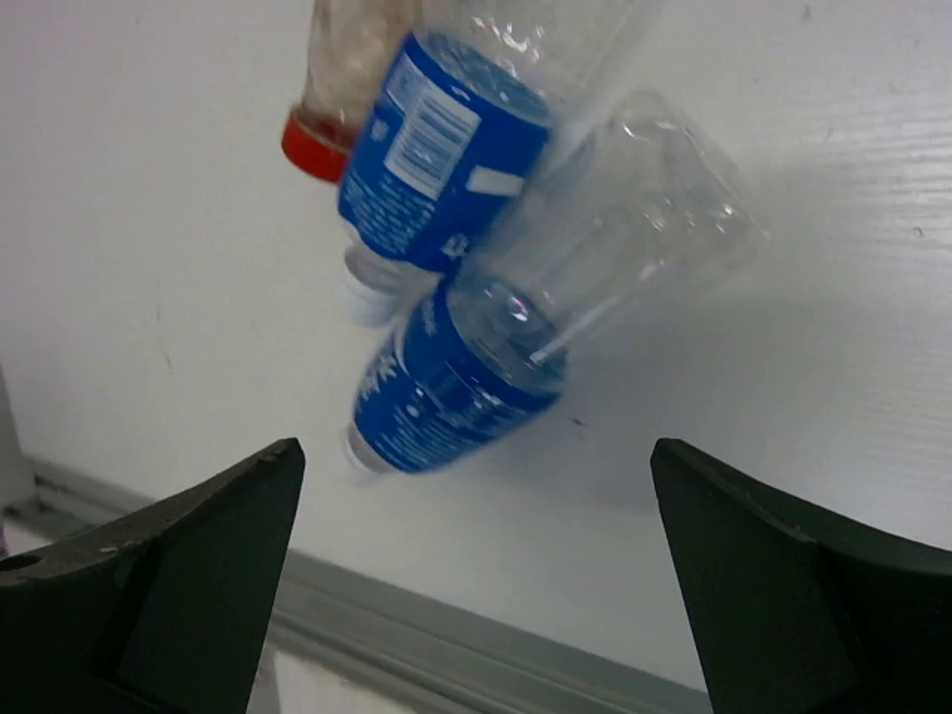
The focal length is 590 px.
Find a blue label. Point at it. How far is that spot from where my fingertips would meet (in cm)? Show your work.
Where the fingertips would meet: pixel (475, 453), depth ≈ 14.9 cm
Blue label: pixel (454, 134), depth ≈ 19.2 cm
Forward = object depth − fingertip depth = 19.2 − 14.9 = 4.3 cm
Right of the fingertips ≈ -0.7 cm
Down from the fingertips ≈ -9.8 cm
Straight-line distance = √(forward² + right² + down²) = √(4.3² + (-0.7)² + (-9.8)²) = 10.7 cm
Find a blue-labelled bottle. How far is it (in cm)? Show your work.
Position in the image: (640, 223)
Edge pixels: (362, 468), (718, 150)
Size in pixels = √((718 − 362)² + (468 − 150)²) = 477 px
Real size ≈ 19.4 cm
Distance from the camera = focal length × real size ÷ size in pixels = 590 × 19.4 ÷ 477 = 24.0 cm
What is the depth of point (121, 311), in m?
0.418
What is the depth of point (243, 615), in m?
0.114
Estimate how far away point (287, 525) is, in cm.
14.0
